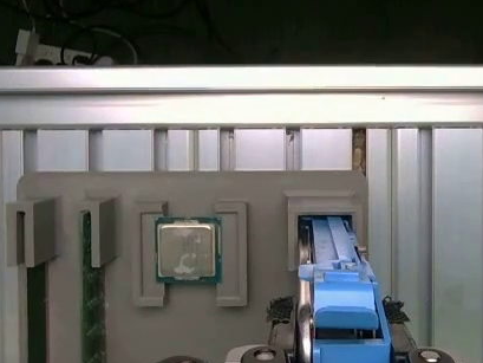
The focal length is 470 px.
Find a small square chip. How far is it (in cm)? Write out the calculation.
Location: (188, 241)
Opposite edges: (156, 250), (220, 250)
Span in pixels = 220 - 156 = 64 px
True span ≈ 3.6 cm
Distance = focal length * true span / span in pixels = 470 * 3.6 / 64 = 26.4 cm
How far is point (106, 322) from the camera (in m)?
0.271
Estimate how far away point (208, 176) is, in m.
0.272
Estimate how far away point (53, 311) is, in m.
0.270
